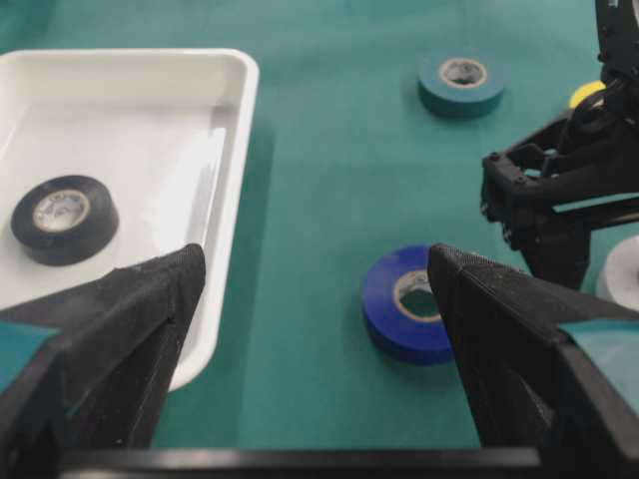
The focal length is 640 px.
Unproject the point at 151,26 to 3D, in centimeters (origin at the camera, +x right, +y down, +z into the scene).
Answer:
(-15.2, -19.9, 60.5)

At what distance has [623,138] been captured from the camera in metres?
0.283

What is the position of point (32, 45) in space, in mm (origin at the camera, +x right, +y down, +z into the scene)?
(-261, -178, 593)

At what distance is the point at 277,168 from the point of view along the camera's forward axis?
48.4 cm

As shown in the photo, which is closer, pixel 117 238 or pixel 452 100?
pixel 117 238

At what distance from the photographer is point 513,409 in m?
0.127

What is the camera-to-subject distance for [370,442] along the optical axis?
0.352 meters

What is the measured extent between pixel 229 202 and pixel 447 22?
0.313 meters

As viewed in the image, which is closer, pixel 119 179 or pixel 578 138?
pixel 578 138

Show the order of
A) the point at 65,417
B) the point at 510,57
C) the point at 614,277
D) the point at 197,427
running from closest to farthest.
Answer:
the point at 65,417, the point at 197,427, the point at 614,277, the point at 510,57

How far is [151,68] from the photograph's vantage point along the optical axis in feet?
1.692

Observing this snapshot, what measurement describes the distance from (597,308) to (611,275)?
314 millimetres

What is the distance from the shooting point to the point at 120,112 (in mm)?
528

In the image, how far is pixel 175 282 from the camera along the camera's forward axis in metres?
0.140

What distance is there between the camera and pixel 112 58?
514 mm

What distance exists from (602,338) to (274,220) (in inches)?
14.37

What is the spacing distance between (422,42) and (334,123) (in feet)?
0.433

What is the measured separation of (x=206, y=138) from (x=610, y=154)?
31.2cm

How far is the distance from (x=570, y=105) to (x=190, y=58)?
0.303m

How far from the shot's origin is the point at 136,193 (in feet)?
1.546

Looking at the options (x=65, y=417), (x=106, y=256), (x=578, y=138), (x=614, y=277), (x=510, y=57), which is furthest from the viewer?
(x=510, y=57)

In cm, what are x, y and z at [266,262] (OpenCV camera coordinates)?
(-3.0, 1.9, 43.0)

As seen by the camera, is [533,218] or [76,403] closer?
[76,403]
